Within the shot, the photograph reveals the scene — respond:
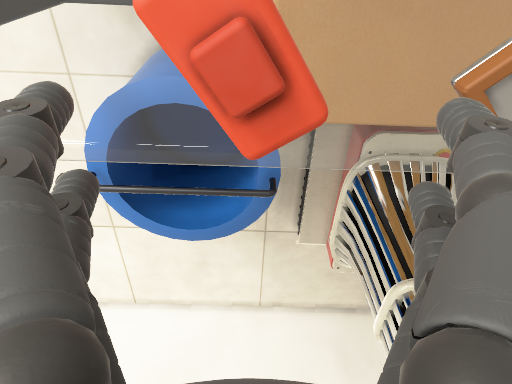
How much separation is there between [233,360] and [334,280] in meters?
0.557

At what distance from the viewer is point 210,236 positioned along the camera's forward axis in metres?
0.890

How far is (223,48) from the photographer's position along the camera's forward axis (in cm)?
18.9

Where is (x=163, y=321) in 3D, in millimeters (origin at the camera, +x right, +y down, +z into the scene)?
(-427, 598, 1569)

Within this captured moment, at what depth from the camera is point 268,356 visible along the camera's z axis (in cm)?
145.7

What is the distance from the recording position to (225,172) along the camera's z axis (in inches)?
42.16

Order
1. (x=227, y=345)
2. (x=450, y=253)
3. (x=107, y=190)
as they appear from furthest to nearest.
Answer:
1. (x=227, y=345)
2. (x=107, y=190)
3. (x=450, y=253)

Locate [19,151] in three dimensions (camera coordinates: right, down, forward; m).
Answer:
(-0.054, -0.009, 0.078)

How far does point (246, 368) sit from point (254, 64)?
4.797 feet

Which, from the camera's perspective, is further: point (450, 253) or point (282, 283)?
point (282, 283)

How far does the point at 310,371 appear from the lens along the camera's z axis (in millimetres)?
1413

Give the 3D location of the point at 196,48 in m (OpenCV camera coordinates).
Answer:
(-0.034, -0.081, 0.192)

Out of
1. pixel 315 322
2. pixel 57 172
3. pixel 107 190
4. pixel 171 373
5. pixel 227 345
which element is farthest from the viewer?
pixel 315 322

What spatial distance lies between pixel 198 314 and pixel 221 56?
5.176 ft

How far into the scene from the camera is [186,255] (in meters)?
1.438

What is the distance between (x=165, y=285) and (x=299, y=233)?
73.3 cm

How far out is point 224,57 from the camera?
0.629ft

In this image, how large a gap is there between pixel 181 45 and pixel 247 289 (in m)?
1.477

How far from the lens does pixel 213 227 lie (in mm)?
864

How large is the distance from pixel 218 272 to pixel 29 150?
1471 mm

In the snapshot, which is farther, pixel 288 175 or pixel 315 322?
pixel 315 322

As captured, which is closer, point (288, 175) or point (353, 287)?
point (288, 175)

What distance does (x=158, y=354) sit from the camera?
1.445m
